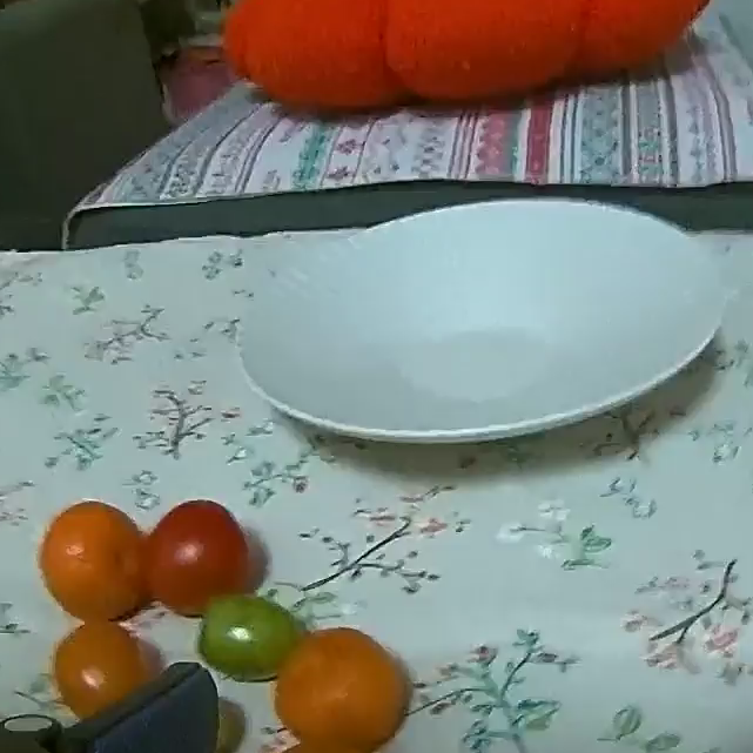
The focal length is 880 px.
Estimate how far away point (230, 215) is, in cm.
53.7
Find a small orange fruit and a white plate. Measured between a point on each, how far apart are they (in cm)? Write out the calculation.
Small orange fruit: at (341, 686), depth ≈ 23.2 cm
White plate: at (478, 321), depth ≈ 42.4 cm
Gap in the image plane ≈ 13.5 cm
Depth gap = 42.4 - 23.2 = 19.2 cm
Distance = sqrt(gap in the image plane^2 + depth gap^2) = sqrt(13.5^2 + 19.2^2) = 23.5 cm
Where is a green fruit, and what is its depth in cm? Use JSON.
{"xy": [249, 633], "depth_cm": 25.8}
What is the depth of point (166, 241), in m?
0.522
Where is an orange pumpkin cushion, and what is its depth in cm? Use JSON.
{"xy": [464, 13], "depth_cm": 48.5}
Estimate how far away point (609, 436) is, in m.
0.355
